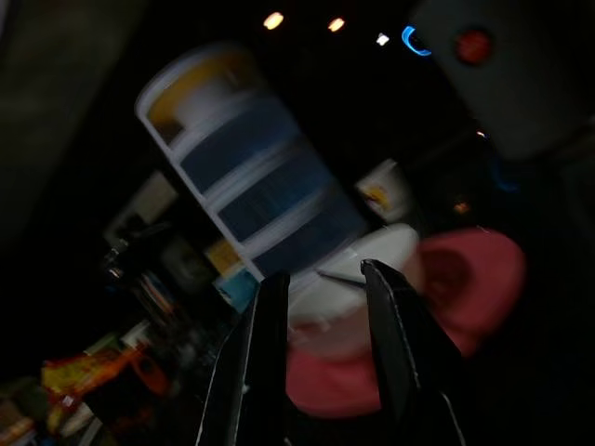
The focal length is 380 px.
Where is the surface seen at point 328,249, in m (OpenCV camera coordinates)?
(0.056, 0.061, 0.653)

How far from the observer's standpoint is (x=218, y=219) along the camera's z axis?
65.9 cm

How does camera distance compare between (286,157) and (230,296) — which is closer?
(286,157)

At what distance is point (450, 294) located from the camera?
0.294 metres

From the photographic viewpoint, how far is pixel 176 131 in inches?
26.02

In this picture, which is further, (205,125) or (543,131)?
(205,125)

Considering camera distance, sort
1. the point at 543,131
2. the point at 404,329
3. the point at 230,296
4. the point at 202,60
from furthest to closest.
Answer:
the point at 230,296, the point at 202,60, the point at 543,131, the point at 404,329

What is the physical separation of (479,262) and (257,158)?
1.302 ft

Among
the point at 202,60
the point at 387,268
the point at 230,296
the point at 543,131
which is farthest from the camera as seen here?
the point at 230,296

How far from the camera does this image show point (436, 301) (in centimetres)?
29.5

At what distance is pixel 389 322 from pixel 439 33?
0.502 m

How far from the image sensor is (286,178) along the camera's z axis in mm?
648

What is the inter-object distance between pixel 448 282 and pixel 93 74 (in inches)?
34.90

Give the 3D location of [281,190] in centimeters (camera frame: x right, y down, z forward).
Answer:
(-2.6, -4.0, 64.6)

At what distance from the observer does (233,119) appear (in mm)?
624

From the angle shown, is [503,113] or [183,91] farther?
[183,91]

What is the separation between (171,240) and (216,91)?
0.379 metres

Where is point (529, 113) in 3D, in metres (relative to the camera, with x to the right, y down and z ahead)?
(0.291, -0.125, 0.468)

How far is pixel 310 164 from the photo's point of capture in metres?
0.688

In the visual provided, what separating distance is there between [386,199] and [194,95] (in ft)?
1.201

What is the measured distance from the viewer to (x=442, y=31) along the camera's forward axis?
0.478m

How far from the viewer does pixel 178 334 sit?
0.804 m

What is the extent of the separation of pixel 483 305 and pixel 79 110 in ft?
3.288
